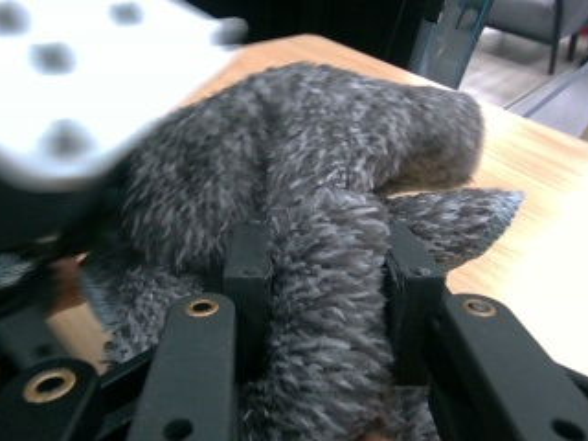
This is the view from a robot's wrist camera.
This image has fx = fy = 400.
Of the surface at (541, 41) and the surface at (166, 206), the one in front from the camera's view is the surface at (166, 206).
The surface at (399, 324) lies at a distance from the surface at (166, 206) of about 2.3 in.
The depth of the surface at (452, 256) is 4.2 in.
The depth of the surface at (399, 324) is 2.9 in.
